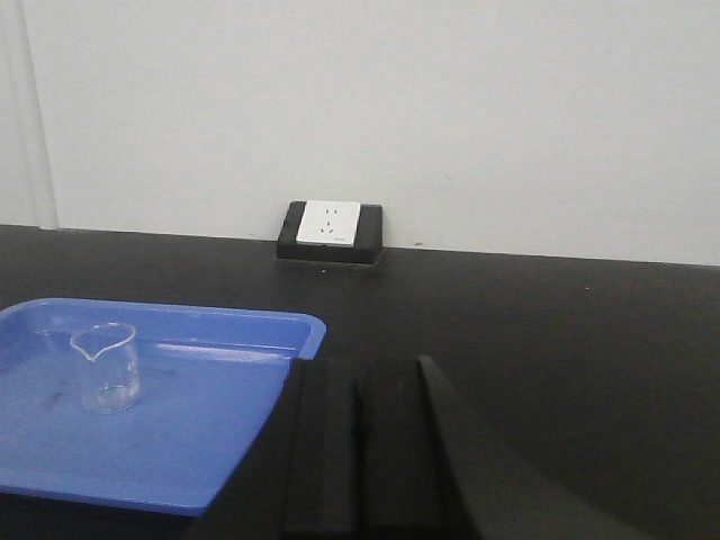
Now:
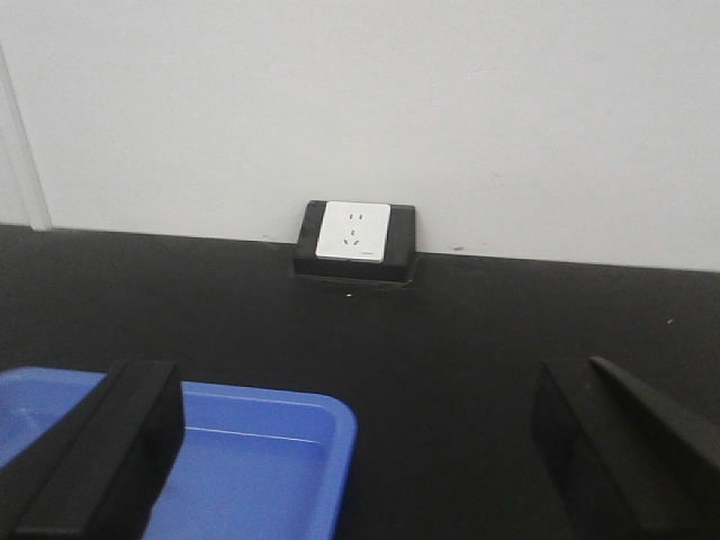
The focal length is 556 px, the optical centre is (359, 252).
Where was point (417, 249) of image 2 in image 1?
[384, 243]
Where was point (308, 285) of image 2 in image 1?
[289, 265]
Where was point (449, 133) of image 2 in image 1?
[409, 143]
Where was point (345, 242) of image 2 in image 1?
[322, 231]
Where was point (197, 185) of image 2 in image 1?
[194, 188]
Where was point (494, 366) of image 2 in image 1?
[442, 311]
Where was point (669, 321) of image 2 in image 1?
[586, 289]
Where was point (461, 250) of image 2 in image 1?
[421, 245]
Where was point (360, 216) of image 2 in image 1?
[335, 211]
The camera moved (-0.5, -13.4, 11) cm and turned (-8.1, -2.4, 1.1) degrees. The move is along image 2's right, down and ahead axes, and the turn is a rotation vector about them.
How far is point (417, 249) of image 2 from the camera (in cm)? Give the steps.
Match in image 1: (384, 243)
Lens distortion: small
Corrected for the turn = (384, 243) rotated by (8.1, 2.4, -1.1) degrees = (407, 163)
Shift in y = 163 − 249 = -86 px
Pixels from centre = 163 − 252 = -89 px
Depth = (focal length × move down − pixels from centre × move ahead) / shift = (556 × (-13.4) − (-89) × 11) / (-86) = (-7450.4 − (-979)) / (-86) = -6471.4 / (-86) = 75.2 cm
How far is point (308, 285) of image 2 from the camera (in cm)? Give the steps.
Match in image 1: (289, 265)
Lens distortion: small
Corrected for the turn = (289, 265) rotated by (8.1, 2.4, -1.1) degrees = (312, 187)
Shift in y = 187 − 285 = -98 px
Pixels from centre = 187 − 252 = -65 px
Depth = (focal length × move down − pixels from centre × move ahead) / shift = (556 × (-13.4) − (-65) × 11) / (-98) = (-7450.4 − (-715)) / (-98) = -6735.4 / (-98) = 68.7 cm
